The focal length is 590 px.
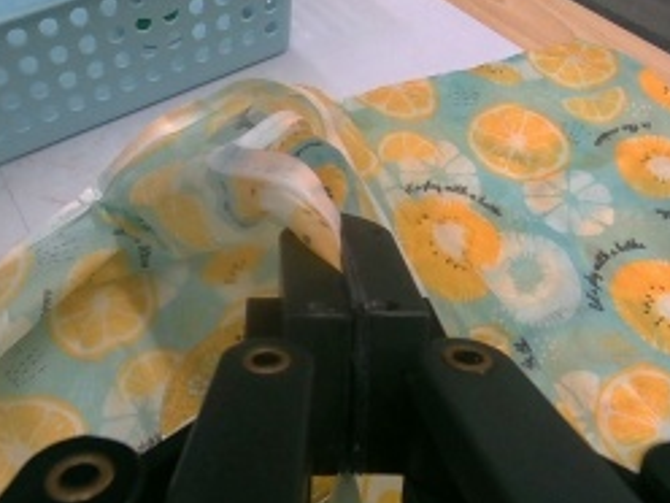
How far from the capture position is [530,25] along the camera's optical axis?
16.31 inches

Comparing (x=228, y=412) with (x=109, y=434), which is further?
(x=109, y=434)

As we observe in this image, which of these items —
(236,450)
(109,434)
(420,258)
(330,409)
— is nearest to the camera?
(236,450)

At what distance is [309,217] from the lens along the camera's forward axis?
11.2cm

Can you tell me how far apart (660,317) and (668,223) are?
0.170ft

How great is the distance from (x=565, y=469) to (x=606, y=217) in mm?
255

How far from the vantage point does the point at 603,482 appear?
5.5cm

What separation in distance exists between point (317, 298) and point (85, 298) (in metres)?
0.192

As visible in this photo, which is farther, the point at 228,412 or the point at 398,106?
the point at 398,106

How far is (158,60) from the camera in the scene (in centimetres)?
30.1

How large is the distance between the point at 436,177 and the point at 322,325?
0.741 ft

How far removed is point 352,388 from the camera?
83mm

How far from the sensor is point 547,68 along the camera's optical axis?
0.342 meters

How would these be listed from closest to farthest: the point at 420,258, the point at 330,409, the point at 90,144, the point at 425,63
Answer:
1. the point at 330,409
2. the point at 420,258
3. the point at 90,144
4. the point at 425,63

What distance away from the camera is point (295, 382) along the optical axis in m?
0.068

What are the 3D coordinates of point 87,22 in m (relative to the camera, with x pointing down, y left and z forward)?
(-0.107, 0.116, 0.261)

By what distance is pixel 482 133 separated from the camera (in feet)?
1.032

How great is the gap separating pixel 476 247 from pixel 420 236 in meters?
0.026

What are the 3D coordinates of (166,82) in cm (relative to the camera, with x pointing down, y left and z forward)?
(-9.4, 9.4, 31.6)

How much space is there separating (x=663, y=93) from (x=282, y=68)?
213mm

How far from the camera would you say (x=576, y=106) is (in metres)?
0.328

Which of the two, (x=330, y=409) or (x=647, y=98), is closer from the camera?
(x=330, y=409)

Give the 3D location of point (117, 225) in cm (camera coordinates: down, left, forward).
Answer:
(-1.1, 8.9, 23.3)
